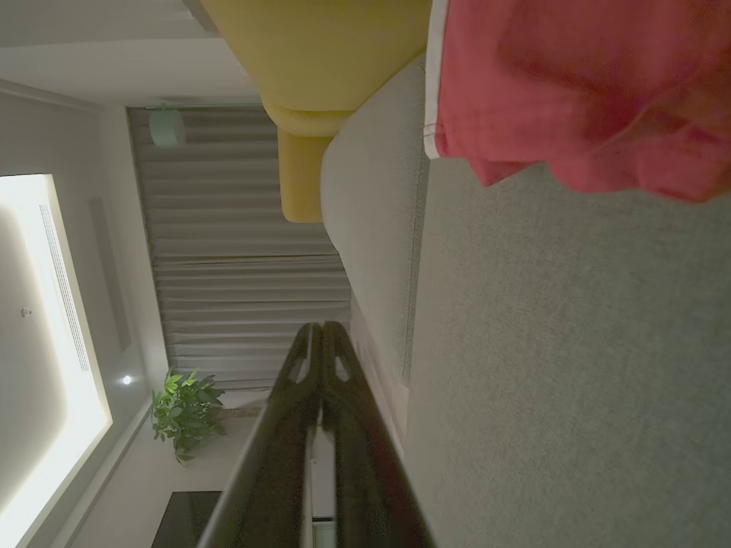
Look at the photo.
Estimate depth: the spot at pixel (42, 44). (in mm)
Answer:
1472 mm
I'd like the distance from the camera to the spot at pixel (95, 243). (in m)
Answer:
3.187 m
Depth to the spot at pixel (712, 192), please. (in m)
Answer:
0.108 m
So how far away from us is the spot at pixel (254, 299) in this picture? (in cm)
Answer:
390.2 cm
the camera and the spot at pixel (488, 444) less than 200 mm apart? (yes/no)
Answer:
No
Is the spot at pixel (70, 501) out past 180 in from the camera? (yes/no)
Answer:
No
